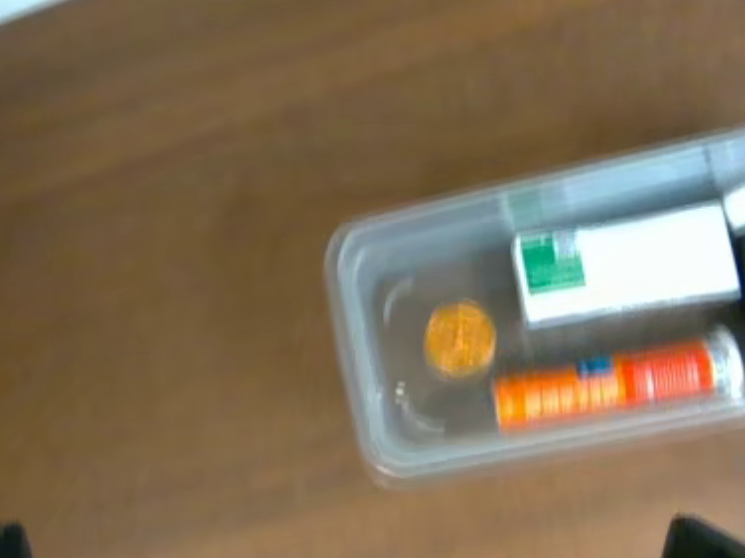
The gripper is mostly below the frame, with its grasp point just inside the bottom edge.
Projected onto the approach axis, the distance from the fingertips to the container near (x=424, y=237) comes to eleven inches.
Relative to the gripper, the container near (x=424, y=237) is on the right.
